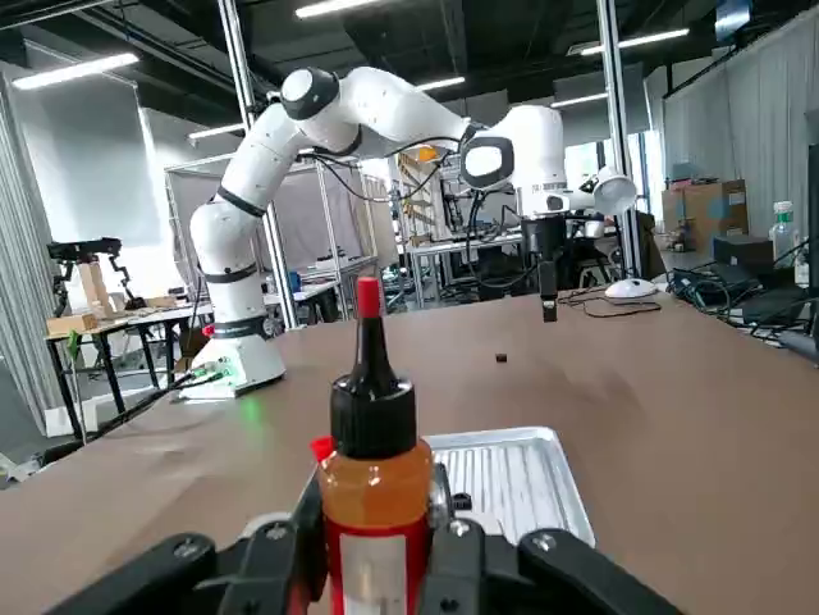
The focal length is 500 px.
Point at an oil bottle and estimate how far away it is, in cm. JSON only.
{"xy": [376, 473], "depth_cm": 11.4}
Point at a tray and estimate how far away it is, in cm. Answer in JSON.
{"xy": [513, 470], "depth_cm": 55.5}
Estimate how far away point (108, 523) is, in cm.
59.0
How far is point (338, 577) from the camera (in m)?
0.120
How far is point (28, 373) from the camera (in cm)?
329.6
